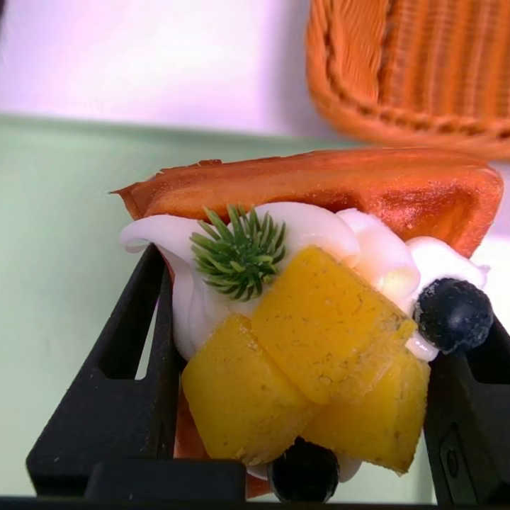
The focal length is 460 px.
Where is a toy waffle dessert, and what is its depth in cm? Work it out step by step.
Position in the image: (317, 243)
Edges: (174, 338), (491, 312)
Span in the image = sqrt((491 - 174)^2 + (338 - 312)^2) = 318 px
Physical span ≈ 6.1 cm
Depth = focal length * physical span / span in the image = 460 * 6.1 / 318 = 8.8 cm
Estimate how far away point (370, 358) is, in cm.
7.6
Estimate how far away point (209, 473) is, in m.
0.07
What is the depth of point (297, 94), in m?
0.29
